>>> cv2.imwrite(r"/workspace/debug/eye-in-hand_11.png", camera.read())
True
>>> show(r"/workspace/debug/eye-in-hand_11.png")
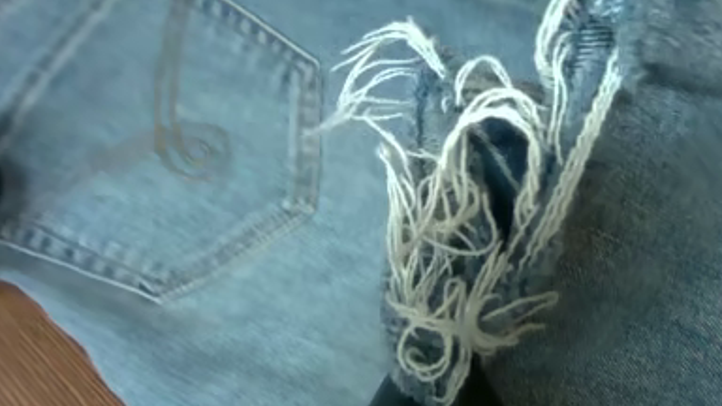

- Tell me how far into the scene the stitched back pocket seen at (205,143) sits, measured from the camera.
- I'd estimate 251 millimetres.
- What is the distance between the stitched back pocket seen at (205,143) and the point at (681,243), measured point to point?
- 179 millimetres
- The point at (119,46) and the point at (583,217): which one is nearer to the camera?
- The point at (583,217) is closer.
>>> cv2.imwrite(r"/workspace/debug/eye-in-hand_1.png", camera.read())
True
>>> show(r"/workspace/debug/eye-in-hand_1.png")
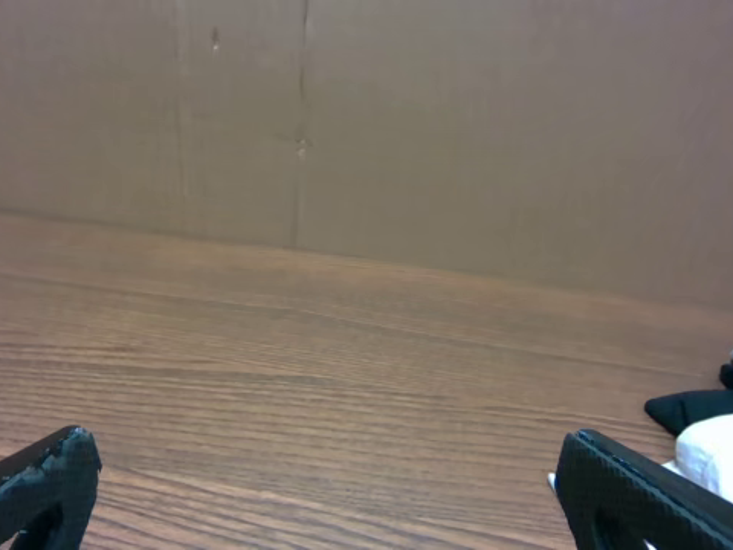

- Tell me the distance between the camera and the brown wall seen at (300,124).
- Looks like 568 millimetres.
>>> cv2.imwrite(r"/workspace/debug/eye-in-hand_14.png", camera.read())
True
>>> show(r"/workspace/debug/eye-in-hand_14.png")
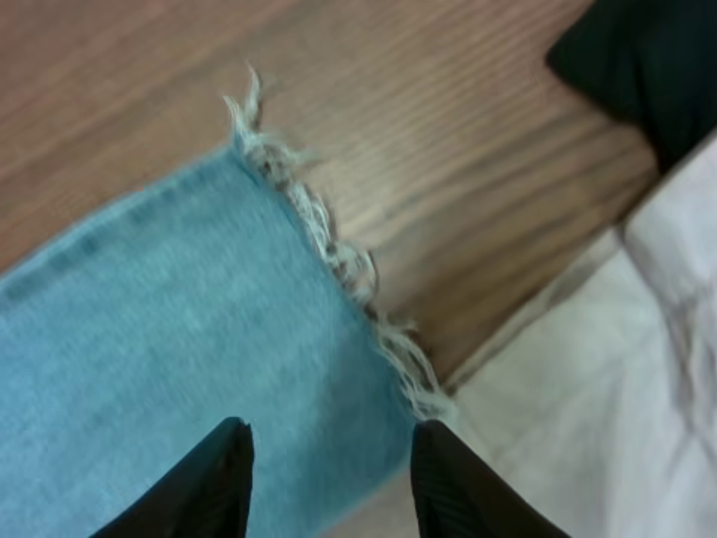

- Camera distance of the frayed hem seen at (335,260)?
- 182 millimetres.
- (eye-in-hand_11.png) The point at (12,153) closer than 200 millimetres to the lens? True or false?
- False
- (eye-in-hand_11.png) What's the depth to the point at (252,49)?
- Somewhere near 255 millimetres.
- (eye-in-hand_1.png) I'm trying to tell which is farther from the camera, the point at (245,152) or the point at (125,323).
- the point at (245,152)
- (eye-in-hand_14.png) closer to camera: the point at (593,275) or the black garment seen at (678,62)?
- Looks like the black garment seen at (678,62).
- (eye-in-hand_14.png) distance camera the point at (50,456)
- The point at (50,456) sits about 198 millimetres away.
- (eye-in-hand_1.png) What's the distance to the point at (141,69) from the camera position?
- 549 millimetres from the camera.
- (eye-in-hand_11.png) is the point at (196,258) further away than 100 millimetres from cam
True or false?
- True
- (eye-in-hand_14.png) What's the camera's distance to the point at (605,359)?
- Around 170 millimetres.
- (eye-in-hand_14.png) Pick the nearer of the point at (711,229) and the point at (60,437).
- Looks like the point at (711,229).
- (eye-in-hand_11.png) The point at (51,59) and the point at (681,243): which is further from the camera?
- That's the point at (51,59).
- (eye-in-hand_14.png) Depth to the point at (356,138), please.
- 179 millimetres, roughly.
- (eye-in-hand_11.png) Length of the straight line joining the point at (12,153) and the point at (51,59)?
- Around 43 millimetres, point to point.
